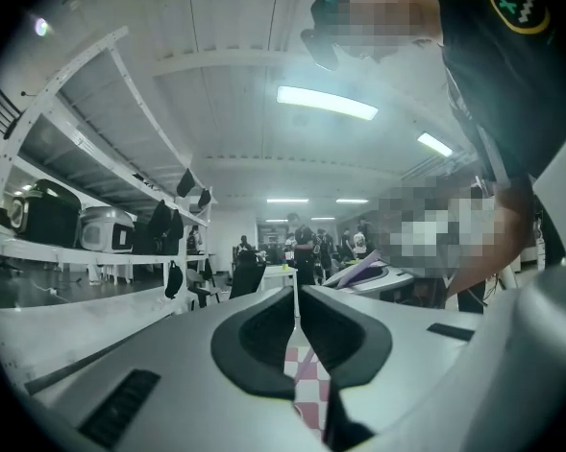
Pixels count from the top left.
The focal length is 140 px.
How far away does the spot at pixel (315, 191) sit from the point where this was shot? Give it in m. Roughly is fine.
About 4.29 m.
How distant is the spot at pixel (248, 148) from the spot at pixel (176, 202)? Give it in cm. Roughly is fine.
About 153 cm.
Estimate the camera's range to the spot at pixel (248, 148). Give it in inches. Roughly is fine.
About 95 in.
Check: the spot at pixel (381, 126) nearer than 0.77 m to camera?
No.
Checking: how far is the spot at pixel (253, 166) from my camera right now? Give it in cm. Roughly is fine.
About 278 cm.
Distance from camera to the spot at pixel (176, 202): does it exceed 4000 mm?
No.
